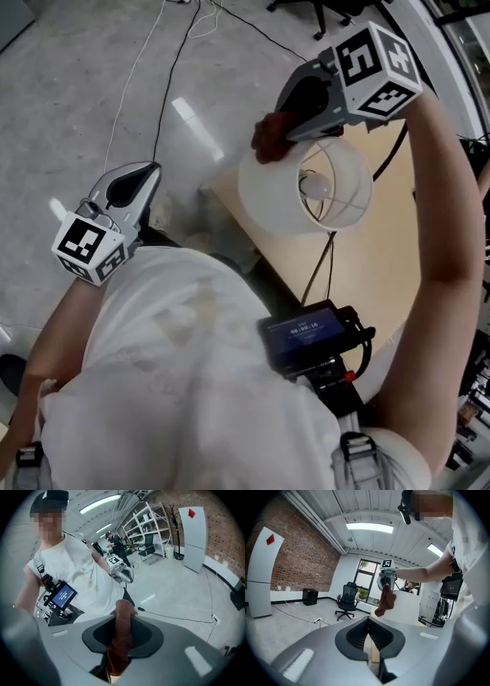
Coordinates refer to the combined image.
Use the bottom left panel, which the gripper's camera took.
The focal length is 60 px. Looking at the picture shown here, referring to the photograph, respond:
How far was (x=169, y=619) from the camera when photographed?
764 millimetres

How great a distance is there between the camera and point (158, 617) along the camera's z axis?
88.2 centimetres

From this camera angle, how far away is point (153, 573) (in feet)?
5.251

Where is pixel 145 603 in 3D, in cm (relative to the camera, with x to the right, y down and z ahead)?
(46.8, 36.9, 118.3)

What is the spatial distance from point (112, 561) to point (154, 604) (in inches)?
45.37

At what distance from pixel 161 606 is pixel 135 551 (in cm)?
380.1

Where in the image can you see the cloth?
(123, 631)

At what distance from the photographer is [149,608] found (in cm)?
108.5

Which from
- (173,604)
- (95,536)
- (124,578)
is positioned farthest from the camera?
(95,536)

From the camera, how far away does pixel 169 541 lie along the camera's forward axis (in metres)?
1.521

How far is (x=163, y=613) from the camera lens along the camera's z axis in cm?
87.7

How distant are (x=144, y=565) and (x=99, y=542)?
3.589 metres

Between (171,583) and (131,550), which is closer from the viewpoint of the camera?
(171,583)

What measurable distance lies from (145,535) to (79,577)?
2698 mm

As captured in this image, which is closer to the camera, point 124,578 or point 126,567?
point 124,578

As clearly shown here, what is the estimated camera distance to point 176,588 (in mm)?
1010

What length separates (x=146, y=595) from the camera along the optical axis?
1.283 meters

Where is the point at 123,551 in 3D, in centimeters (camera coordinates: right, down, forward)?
(-2.3, -131.0, 196.1)
